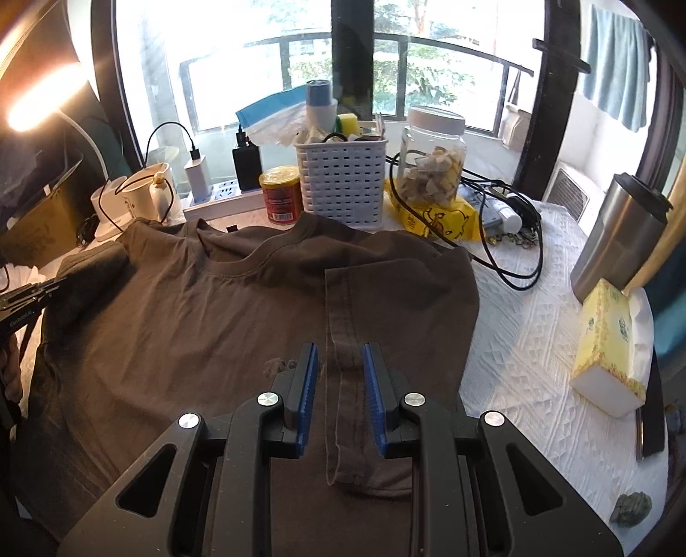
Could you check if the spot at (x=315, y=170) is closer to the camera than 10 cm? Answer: No
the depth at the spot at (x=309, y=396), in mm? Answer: 84
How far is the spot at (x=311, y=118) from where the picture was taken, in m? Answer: 0.263
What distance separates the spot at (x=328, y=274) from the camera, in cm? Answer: 24.1
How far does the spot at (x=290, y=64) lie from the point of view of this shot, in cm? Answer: 127.7
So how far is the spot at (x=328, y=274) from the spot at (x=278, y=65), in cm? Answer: 179.5
